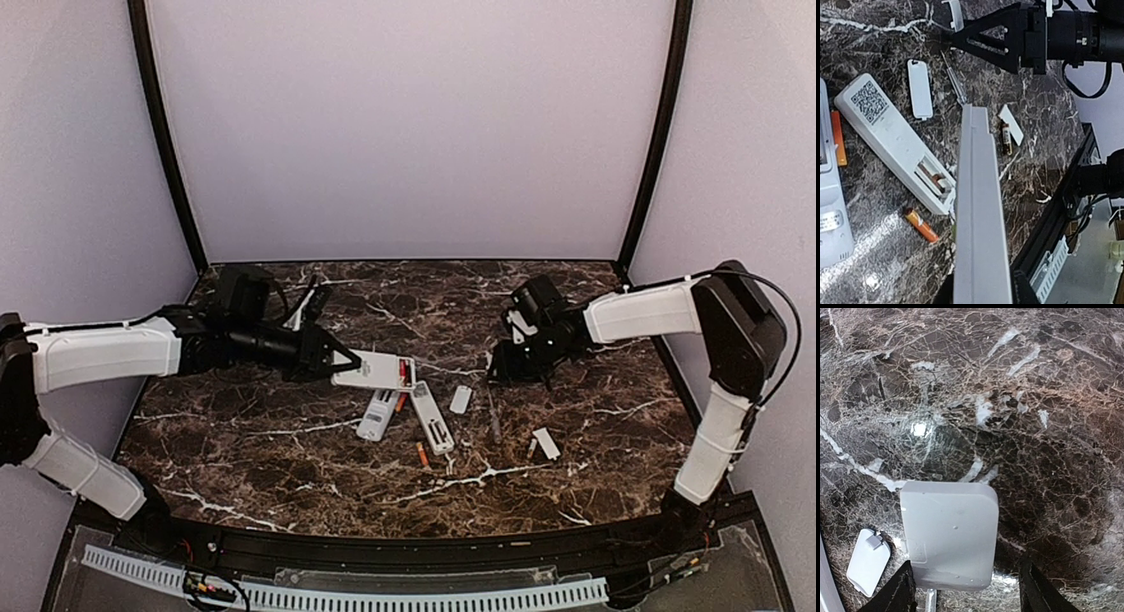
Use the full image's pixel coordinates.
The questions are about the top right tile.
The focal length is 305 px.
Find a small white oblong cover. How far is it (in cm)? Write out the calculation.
Position in the image: (919, 87)
Opposite edges: (916, 60), (923, 119)
Size in pixels = sqrt((923 - 916)^2 + (119 - 60)^2) = 59 px
Real size ≈ 6.2 cm
Distance = focal length * real size / size in pixels = 305 * 6.2 / 59 = 32.1 cm
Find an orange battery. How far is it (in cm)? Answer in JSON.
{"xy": [839, 147], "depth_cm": 21.9}
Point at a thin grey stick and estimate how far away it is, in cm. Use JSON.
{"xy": [955, 82], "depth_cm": 35.0}
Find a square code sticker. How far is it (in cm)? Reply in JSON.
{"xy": [869, 103], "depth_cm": 23.3}
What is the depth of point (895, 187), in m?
0.26
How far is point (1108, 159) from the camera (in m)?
0.55
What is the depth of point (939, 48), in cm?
34.5
